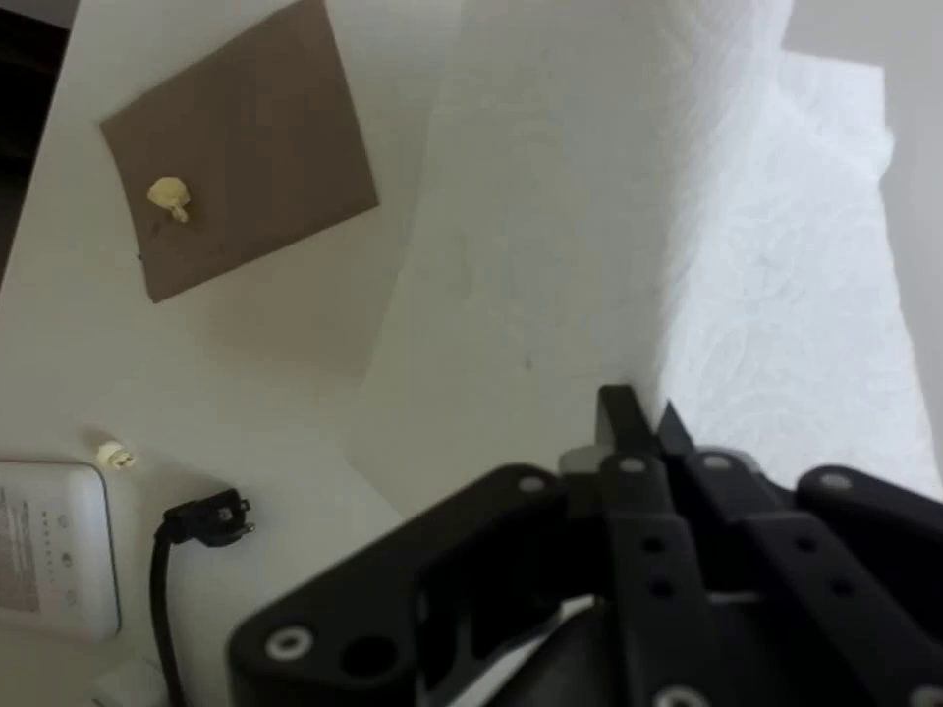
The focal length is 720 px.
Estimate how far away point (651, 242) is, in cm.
16.0
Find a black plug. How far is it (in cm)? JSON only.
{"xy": [209, 518], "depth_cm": 38.0}
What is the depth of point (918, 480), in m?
0.237
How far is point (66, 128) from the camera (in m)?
0.433
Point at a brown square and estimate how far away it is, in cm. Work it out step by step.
Position in the image: (256, 147)
Edge pixels: (198, 61), (280, 248)
Size in the image = sqrt((280 - 198)**2 + (248 - 61)**2) = 204 px
Actual size ~ 11.0 cm
Distance from the camera = focal length * actual size / size in the image = 720 * 11.0 / 204 = 38.8 cm
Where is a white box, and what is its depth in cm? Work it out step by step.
Position in the image: (45, 550)
Edge pixels: (27, 462), (43, 629)
Size in the image = sqrt((43 - 27)**2 + (629 - 462)**2) = 168 px
Actual size ~ 11.3 cm
Distance from the camera = focal length * actual size / size in the image = 720 * 11.3 / 168 = 48.4 cm
